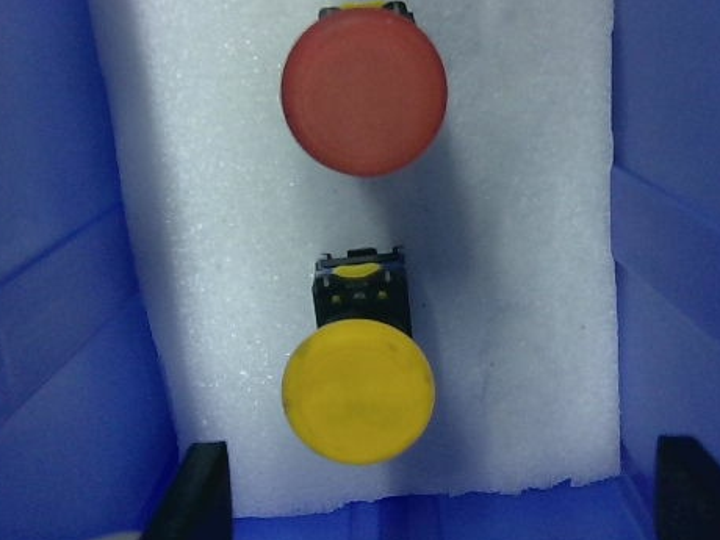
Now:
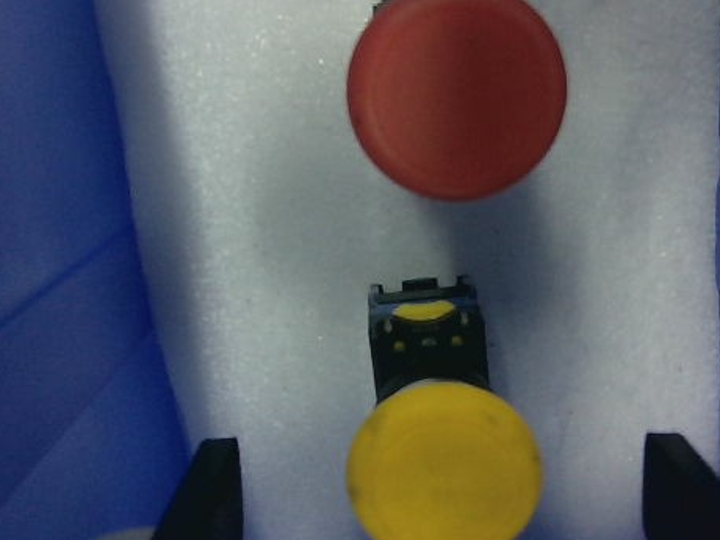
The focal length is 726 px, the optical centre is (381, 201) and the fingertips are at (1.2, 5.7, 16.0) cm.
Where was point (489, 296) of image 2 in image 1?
[421, 264]
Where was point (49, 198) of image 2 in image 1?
[53, 177]
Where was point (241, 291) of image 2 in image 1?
[213, 259]
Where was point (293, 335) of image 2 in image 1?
[256, 297]
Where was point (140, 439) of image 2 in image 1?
[127, 380]
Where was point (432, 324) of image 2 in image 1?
[362, 281]
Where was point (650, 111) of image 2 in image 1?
[553, 109]
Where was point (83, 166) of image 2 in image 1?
[81, 152]
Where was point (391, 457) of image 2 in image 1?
[315, 376]
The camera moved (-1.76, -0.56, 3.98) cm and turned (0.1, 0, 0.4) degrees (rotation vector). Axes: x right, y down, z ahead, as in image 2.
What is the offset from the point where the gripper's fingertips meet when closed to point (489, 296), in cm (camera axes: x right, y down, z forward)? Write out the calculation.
In image 1: (421, 264)
Lens distortion: small
Without the rotation = (421, 264) rotated by (-0.1, 0, -0.4) degrees = (421, 265)
Shift in x = 421 - 489 = -68 px
Pixels from centre = 421 - 381 = 40 px
Depth = (focal length * move right - pixels from centre * move ahead) / shift = (726 * (-1.76) - 40 * 3.98) / (-68) = (-1277.76 - 159.2) / (-68) = -1436.96 / (-68) = 21.1 cm
Right of the camera = (x - centre x) * depth / focal length = (489 - 381) * 21.1 / 726 = 3.1 cm
Down from the camera = (y - centre y) * depth / focal length = (296 - 201) * 21.1 / 726 = 2.8 cm
Offset = (right, down, depth) - fingertips = (3.1, 2.8, 21.1) - (1.2, 5.7, 16.0) = (1.9, -2.9, 5.1) cm
If I closed now, would that point be between the fingertips? no
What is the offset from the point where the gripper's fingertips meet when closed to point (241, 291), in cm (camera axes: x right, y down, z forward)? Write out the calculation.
In image 1: (213, 259)
Lens distortion: small
Without the rotation = (213, 259) rotated by (-0.1, 0, -0.4) degrees = (213, 261)
Shift in y = 261 - 291 = -30 px
Pixels from centre = 261 - 201 = 60 px
Depth = (focal length * move down - pixels from centre * move ahead) / shift = (726 * (-0.56) - 60 * 3.98) / (-30) = (-406.56 - 238.8) / (-30) = -645.36 / (-30) = 21.5 cm
Right of the camera = (x - centre x) * depth / focal length = (241 - 381) * 21.5 / 726 = -4.1 cm
Down from the camera = (y - centre y) * depth / focal length = (291 - 201) * 21.5 / 726 = 2.7 cm
Offset = (right, down, depth) - fingertips = (-4.1, 2.7, 21.5) - (1.2, 5.7, 16.0) = (-5.3, -3.0, 5.5) cm
If I closed now, would that point be between the fingertips? no
